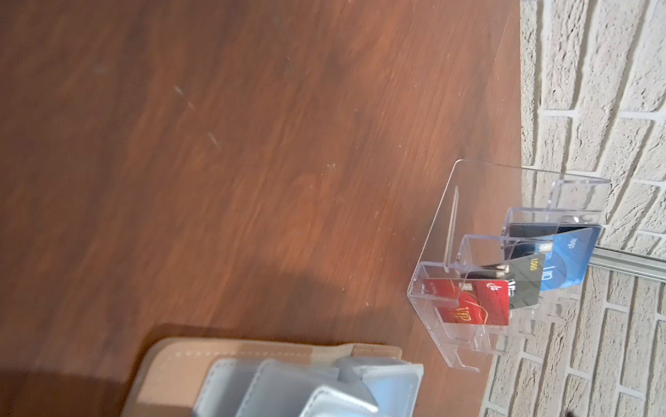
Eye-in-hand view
> distance from camera to pixel (148, 280)?
About 8.7 cm
> What's the distance between pixel (349, 52) and pixel (418, 203)?
About 10.1 cm
> which of pixel (242, 234) and pixel (48, 175) does the camera see from farther away
Pixel (242, 234)
> How far from the camera would you say pixel (536, 60) is?
About 41.8 cm
> From the viewpoint of this shot, is pixel (248, 215) under 5 cm away?
No
> Can you measure pixel (536, 60) to pixel (48, 175)?
About 48.8 cm
> Looking at this photo, what's the depth of pixel (349, 52)?
About 13.3 cm
